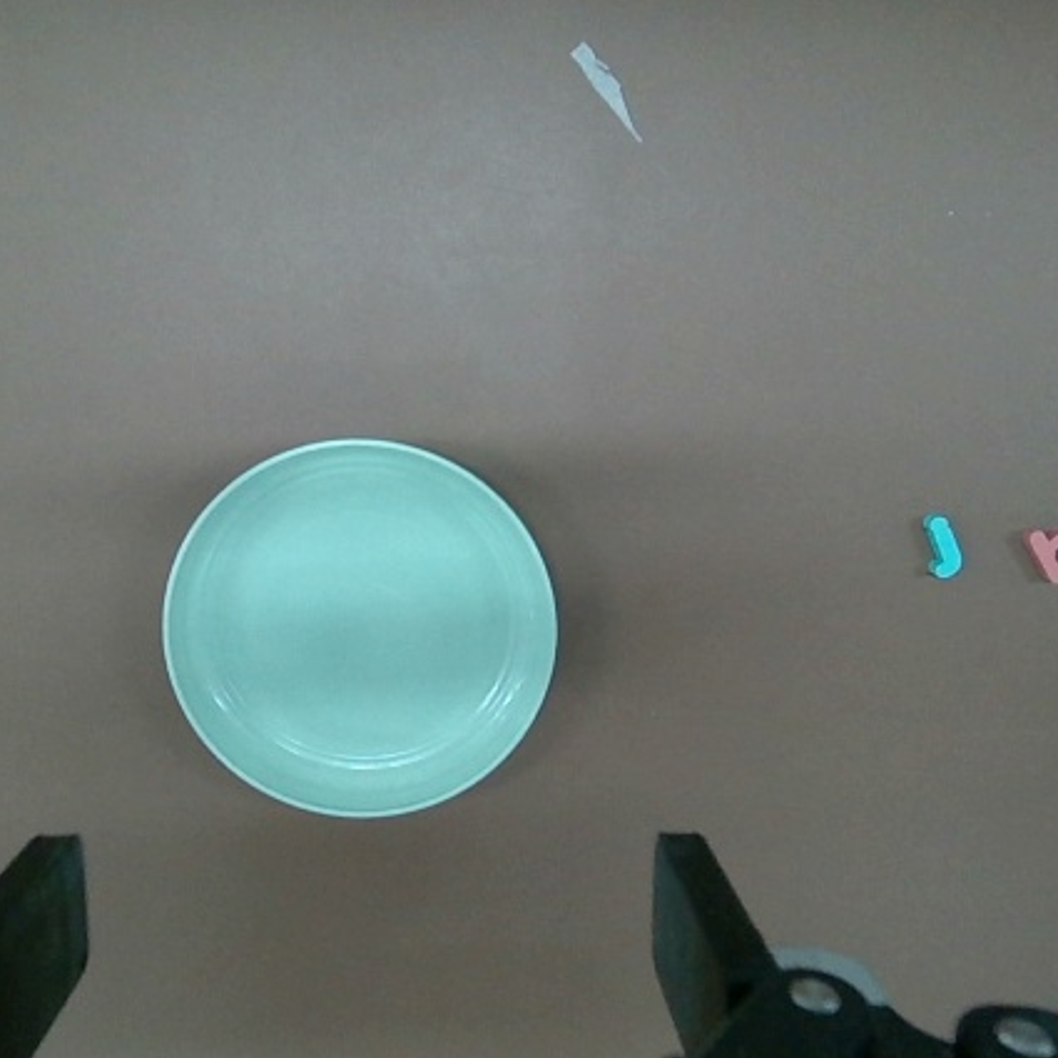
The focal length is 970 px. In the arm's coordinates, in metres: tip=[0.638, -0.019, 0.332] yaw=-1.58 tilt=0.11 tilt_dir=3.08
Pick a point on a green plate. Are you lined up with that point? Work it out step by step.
Green plate: at (362, 618)
Spot straight below the gripper: (416, 488)
Gap right in the picture ≈ -0.029 m
Gap up in the picture ≈ -0.069 m
Picture right, in the arm's axes = (cos(yaw), sin(yaw)) = (cos(-1.58), sin(-1.58)) = (-0.009, -1.000)
Picture up, in the arm's axes = (-sin(yaw), cos(yaw)) = (1.000, -0.009)
Move = gap right * picture right + gap up * picture up = -0.029 * (-0.009, -1.000) + (-0.069) * (1.000, -0.009) = (-0.069, 0.030) m
New position = tip + move = (0.638, -0.019) + (-0.069, 0.030) = (0.569, 0.011) m
Length of the move = sqrt((-0.069)^2 + 0.030^2) = 0.075 m
Lined up (within 0.02 m)? 0.075 >= 0.02, so no
